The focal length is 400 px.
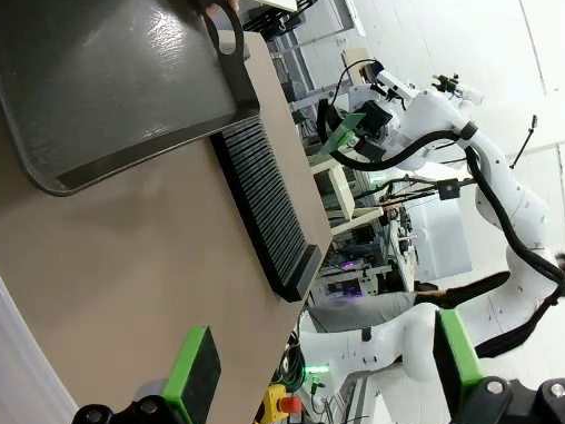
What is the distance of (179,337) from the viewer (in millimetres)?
476

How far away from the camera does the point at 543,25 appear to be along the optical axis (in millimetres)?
3263

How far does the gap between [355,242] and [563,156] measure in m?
2.827

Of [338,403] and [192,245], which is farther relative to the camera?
[338,403]

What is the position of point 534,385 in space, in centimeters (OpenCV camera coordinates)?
(208.8, 146.7, 269.4)

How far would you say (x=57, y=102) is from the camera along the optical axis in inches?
12.64

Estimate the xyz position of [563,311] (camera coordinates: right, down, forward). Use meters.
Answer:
(2.766, 0.990, 3.231)

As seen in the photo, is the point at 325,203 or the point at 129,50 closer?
the point at 129,50

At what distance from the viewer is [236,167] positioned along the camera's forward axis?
67.6cm

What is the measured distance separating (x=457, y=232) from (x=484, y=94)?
6.938 ft

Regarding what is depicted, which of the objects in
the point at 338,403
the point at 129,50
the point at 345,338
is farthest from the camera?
the point at 338,403

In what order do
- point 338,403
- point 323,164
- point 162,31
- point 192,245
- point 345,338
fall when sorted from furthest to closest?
point 323,164
point 338,403
point 345,338
point 192,245
point 162,31

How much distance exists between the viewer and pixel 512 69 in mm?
3577

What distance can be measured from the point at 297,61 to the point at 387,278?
2.294m

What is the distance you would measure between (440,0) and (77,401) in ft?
14.337

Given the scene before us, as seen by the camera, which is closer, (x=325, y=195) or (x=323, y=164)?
(x=323, y=164)

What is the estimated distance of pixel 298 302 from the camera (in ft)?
2.711

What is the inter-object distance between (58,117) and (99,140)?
51 millimetres

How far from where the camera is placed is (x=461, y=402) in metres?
0.098

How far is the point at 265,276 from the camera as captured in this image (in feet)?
2.364

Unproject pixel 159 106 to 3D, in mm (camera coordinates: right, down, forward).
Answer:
(-144, -123, 446)

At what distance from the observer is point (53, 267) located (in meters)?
0.339

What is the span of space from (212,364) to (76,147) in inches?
10.91
